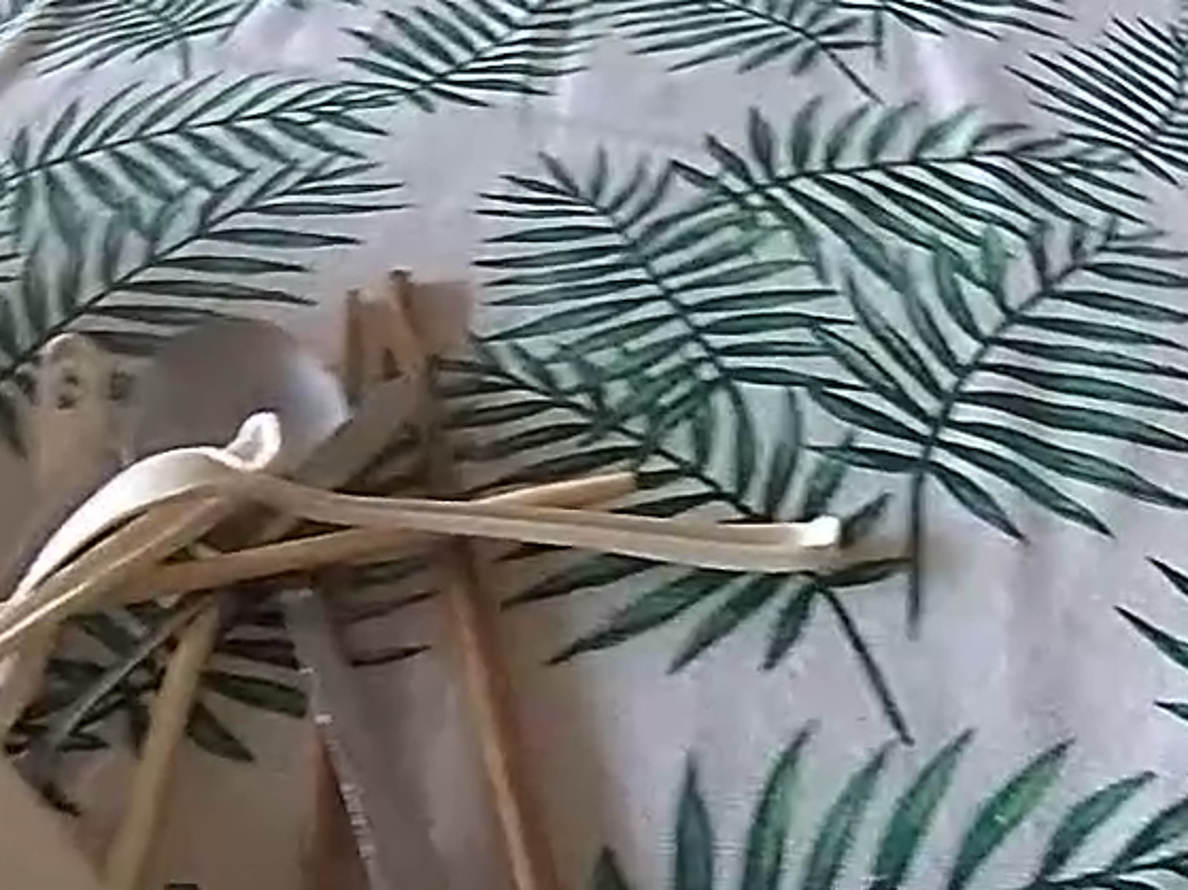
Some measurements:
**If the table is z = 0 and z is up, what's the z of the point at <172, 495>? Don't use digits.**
twenty-six millimetres

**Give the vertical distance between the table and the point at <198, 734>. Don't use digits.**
zero millimetres

